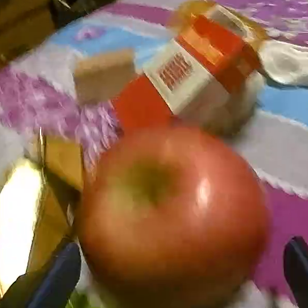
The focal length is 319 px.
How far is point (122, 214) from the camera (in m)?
0.111
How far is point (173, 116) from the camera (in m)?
0.172
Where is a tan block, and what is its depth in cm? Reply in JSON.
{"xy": [102, 73], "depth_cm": 22.9}
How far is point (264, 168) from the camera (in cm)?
17.7
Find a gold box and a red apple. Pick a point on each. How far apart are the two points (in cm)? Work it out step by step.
Gold box: pixel (27, 213), depth ≈ 11.5 cm
Red apple: pixel (172, 218), depth ≈ 10.6 cm
Difference in the image plane ≈ 5.8 cm
Depth difference = 11.5 - 10.6 = 0.9 cm
Total distance = √(difference in the image plane² + depth difference²) = √(5.8² + 0.9²) = 5.9 cm
